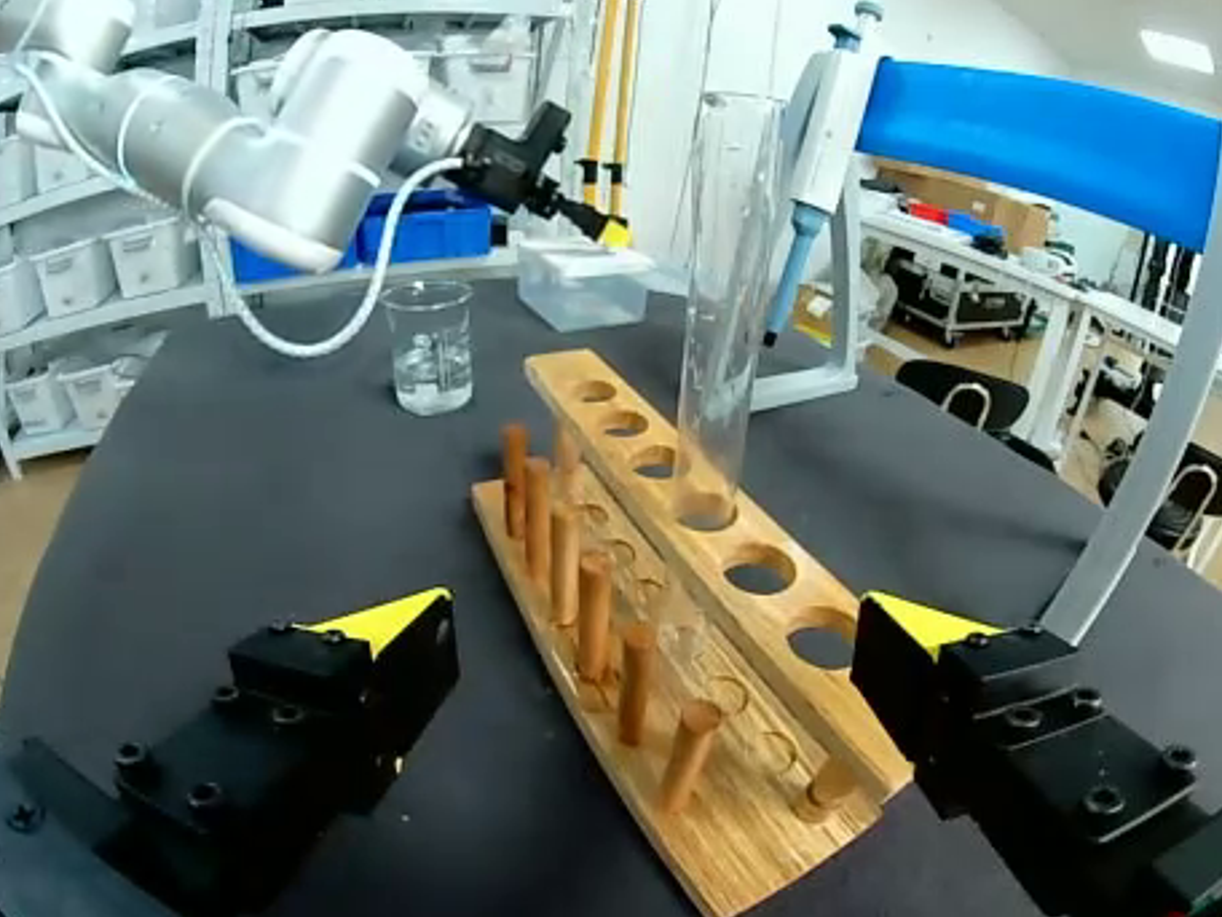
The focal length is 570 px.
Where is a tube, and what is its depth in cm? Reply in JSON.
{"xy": [740, 210], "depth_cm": 13.4}
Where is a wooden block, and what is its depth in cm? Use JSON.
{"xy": [813, 585], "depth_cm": 15.0}
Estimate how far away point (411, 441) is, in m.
0.350
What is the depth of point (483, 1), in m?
1.340
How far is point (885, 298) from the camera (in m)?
2.930
